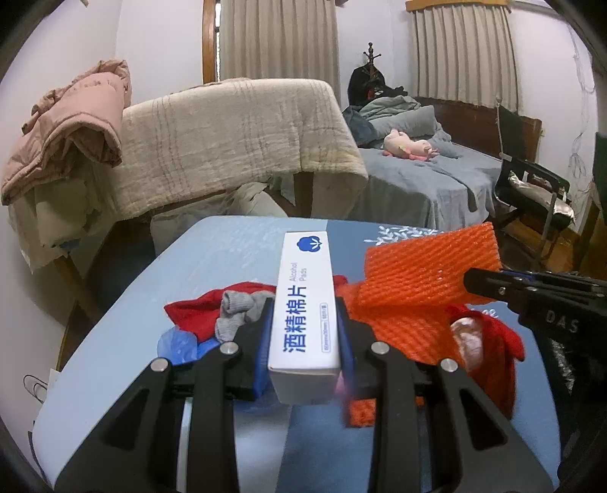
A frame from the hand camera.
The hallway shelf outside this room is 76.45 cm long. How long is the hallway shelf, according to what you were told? 76.45 cm long
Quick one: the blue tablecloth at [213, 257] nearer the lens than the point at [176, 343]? Nope
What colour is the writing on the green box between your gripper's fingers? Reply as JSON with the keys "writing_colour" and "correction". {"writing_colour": "blue", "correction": "The box is white, not green."}
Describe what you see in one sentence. My black gripper is holding a white box with blue lettering over a blue-covered table with red, grey and orange items on it, in a room with a bed, curtains and a black chair behind.
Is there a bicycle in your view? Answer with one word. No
